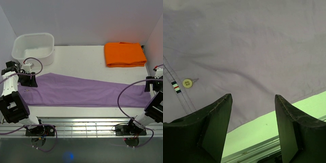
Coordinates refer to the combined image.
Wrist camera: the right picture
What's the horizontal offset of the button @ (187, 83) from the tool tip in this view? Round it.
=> 0.11 meters to the left.
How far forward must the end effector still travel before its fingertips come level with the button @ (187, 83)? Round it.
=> 0.06 meters.
